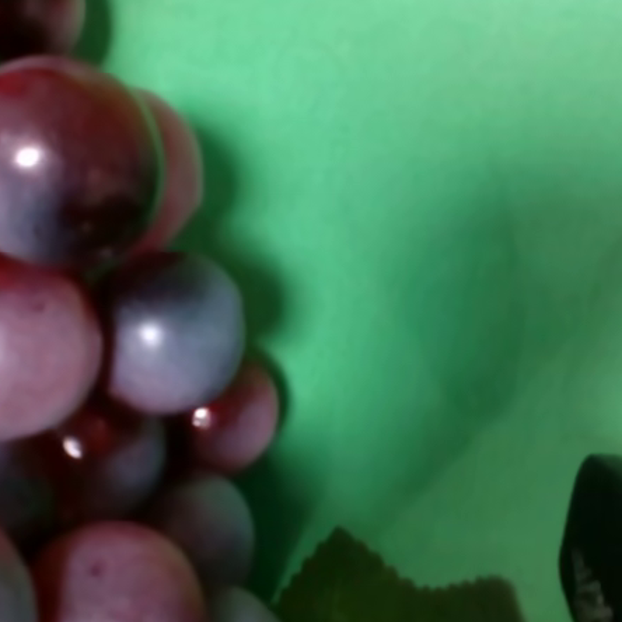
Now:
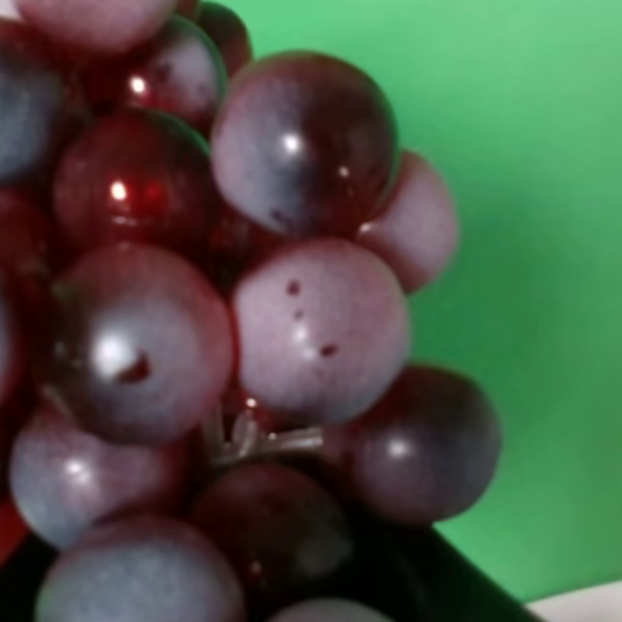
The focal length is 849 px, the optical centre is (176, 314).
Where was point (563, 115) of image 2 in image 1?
out of view
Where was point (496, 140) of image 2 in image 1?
out of view
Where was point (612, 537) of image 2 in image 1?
out of view
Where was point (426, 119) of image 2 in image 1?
out of view
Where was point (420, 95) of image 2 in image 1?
out of view
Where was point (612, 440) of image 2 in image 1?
out of view
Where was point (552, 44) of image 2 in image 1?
out of view
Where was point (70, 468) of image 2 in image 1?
out of view
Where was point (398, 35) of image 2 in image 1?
out of view
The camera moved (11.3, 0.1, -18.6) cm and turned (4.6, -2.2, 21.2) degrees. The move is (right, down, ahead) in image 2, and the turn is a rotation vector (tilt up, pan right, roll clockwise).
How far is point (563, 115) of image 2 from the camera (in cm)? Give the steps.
In image 1: out of view, so can't triangulate
Estimated depth: about 29.8 cm
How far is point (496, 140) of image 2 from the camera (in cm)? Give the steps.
In image 1: out of view, so can't triangulate
Estimated depth: about 29.6 cm
